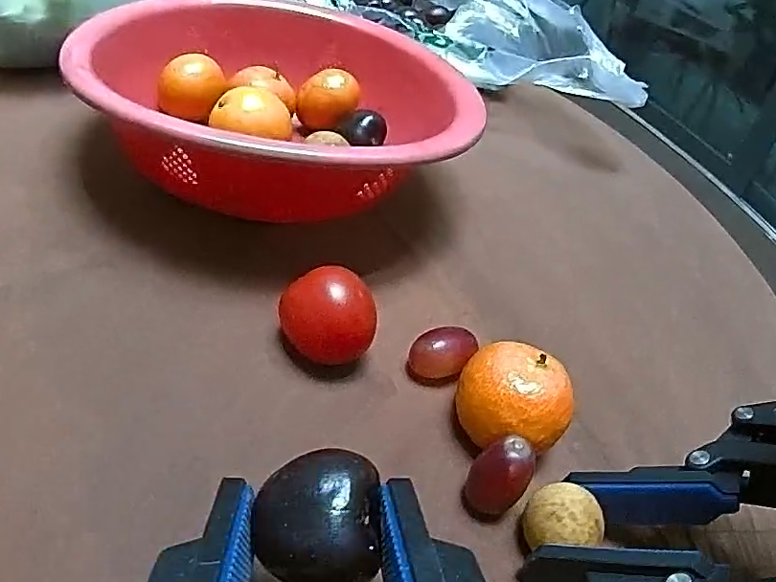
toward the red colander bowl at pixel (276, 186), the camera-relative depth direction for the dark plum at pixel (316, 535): farther
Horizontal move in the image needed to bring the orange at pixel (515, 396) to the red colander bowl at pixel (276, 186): left.
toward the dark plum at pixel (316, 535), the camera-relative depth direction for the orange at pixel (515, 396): closer
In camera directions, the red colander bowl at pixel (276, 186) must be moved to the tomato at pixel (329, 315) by 0.8 inches to the right, 2.0 inches down and 0.9 inches back.
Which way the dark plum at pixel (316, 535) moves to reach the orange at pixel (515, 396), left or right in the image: right.
